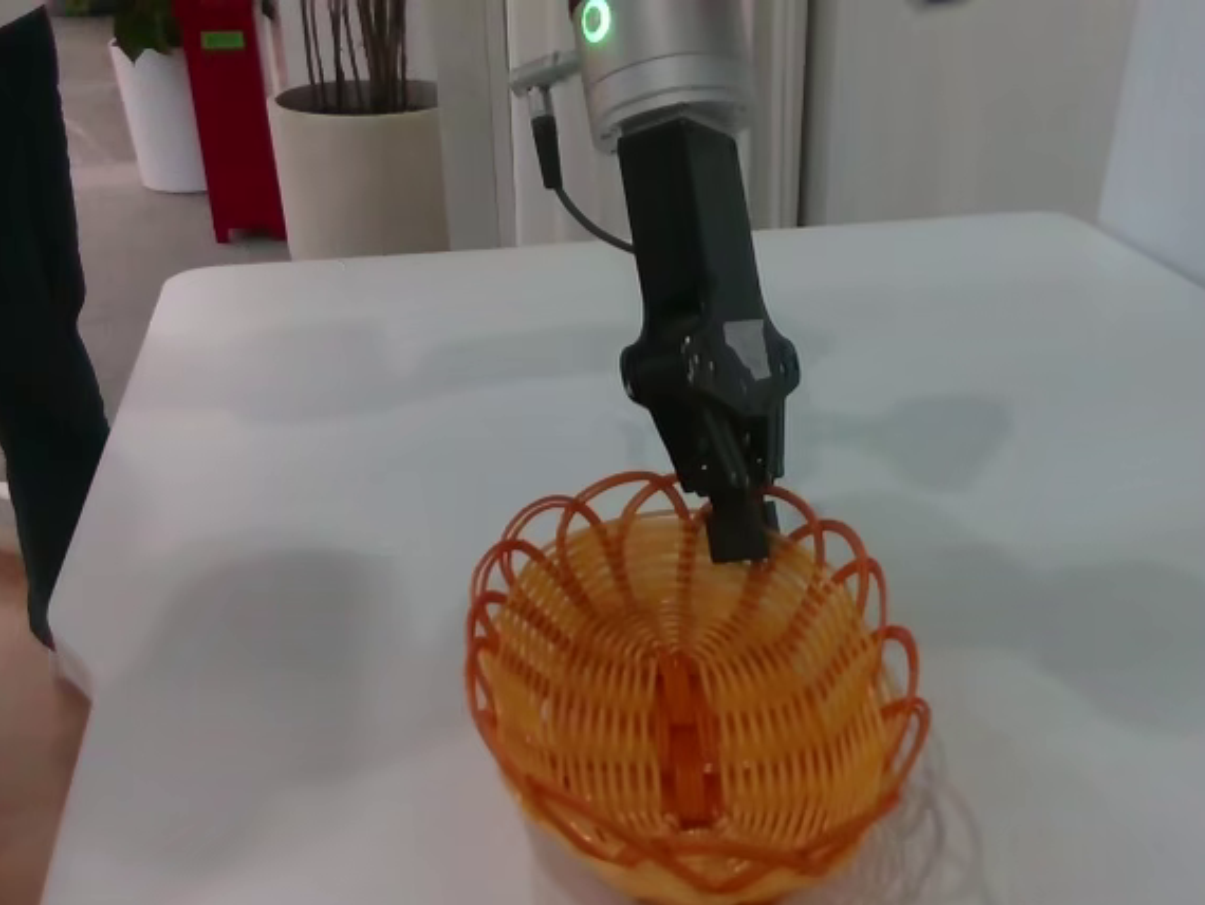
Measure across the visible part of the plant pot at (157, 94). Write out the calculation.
Actual size ~ 29.7 cm
Edges: (146, 52), (178, 190)
Apparent size = sqrt((178 - 146)**2 + (190 - 52)**2) = 142 px
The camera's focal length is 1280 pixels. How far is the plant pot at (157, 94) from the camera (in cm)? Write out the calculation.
Distance = focal length * actual size / apparent size = 1280 * 29.7 / 142 = 267.7 cm
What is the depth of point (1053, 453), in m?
0.547
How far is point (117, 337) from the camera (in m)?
2.234
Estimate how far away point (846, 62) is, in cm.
138.3
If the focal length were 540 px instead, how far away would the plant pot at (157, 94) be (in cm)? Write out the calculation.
Distance = focal length * actual size / apparent size = 540 * 29.7 / 142 = 112.9 cm
